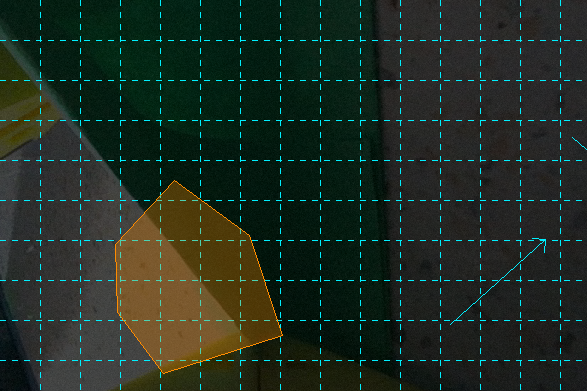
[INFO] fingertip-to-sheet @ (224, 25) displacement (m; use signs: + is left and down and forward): +0.006, -0.050, +0.028
